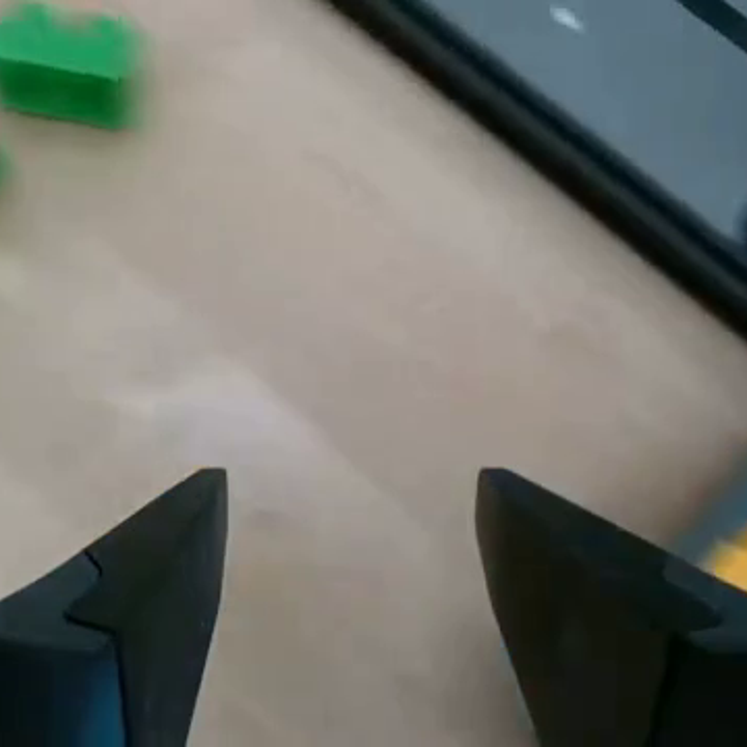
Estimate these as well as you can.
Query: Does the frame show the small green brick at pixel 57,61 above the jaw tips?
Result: yes
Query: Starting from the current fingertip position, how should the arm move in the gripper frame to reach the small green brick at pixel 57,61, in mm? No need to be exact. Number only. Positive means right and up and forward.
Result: [-104, 80, 201]
